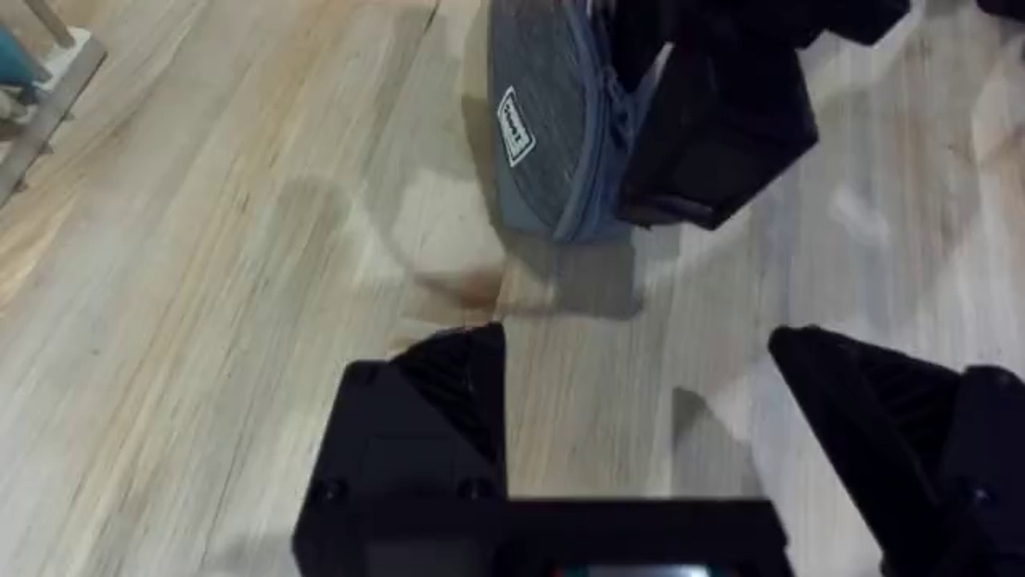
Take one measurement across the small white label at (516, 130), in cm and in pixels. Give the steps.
True size ≈ 3.8 cm
Opposite edges: (506, 89), (524, 158)
Size in the image = √((524 − 506)² + (158 − 89)²) = 71 px
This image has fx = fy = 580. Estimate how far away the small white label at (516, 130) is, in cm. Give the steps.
Depth = focal length × true size ÷ size in the image = 580 × 3.8 ÷ 71 = 31.0 cm
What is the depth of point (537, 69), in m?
0.282
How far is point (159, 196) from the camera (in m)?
0.314
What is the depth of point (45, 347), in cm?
27.7
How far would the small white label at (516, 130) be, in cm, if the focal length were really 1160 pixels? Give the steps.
Depth = focal length × true size ÷ size in the image = 1160 × 3.8 ÷ 71 = 62.1 cm
